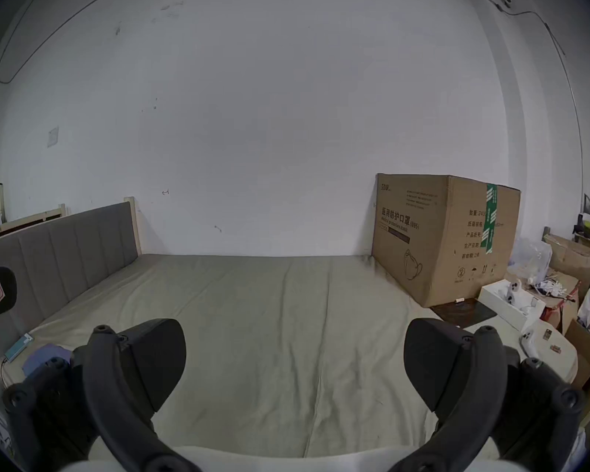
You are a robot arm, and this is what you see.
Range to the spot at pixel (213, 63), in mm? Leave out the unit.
887
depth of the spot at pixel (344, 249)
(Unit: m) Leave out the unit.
1.23
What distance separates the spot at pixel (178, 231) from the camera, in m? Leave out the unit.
1.16
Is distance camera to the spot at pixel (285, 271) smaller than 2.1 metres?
yes
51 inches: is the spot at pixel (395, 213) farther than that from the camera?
no
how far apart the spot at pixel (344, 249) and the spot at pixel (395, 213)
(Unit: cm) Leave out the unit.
39
